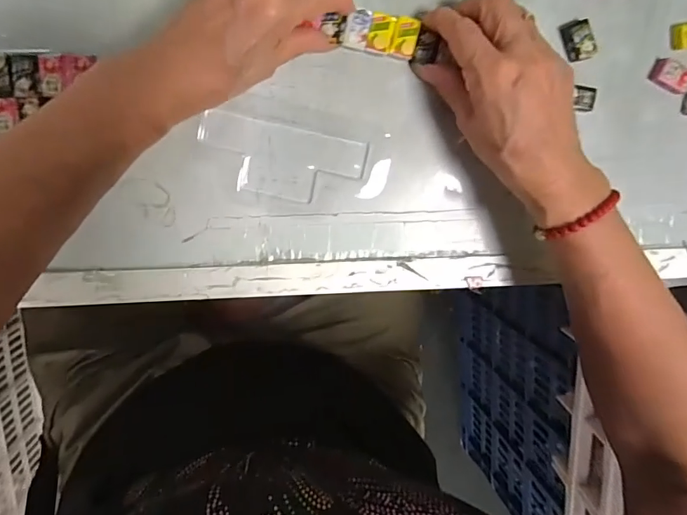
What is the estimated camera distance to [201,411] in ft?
1.385

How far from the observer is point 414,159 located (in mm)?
327

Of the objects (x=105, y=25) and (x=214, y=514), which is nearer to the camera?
(x=214, y=514)

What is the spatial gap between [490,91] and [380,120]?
80mm

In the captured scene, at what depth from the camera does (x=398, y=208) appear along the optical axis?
0.335m

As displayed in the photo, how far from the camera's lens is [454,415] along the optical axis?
110.6cm

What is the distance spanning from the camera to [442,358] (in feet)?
3.693

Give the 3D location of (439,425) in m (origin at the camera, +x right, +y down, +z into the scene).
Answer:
(0.216, 0.380, 1.089)

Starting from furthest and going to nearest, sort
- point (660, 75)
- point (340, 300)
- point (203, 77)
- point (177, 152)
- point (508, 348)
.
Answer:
point (508, 348) > point (340, 300) > point (660, 75) > point (177, 152) > point (203, 77)

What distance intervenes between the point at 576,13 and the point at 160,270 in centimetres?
35.1

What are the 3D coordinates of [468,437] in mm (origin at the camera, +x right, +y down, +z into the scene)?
(292, 422, 1133)

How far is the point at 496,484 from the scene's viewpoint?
1.022m

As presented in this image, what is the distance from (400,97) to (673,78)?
200 mm

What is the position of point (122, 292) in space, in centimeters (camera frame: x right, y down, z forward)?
(-16.0, 2.5, 32.2)

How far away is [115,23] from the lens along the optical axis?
28.4cm

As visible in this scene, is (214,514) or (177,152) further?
(177,152)

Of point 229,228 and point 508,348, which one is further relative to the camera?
point 508,348

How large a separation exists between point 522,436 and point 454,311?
1.033ft

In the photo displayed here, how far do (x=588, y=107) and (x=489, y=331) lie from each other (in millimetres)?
717

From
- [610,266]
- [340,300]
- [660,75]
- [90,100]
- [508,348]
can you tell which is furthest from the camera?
[508,348]

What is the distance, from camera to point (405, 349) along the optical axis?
19.13 inches

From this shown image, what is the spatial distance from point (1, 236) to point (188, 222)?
0.446 feet

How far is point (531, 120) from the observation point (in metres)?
0.269
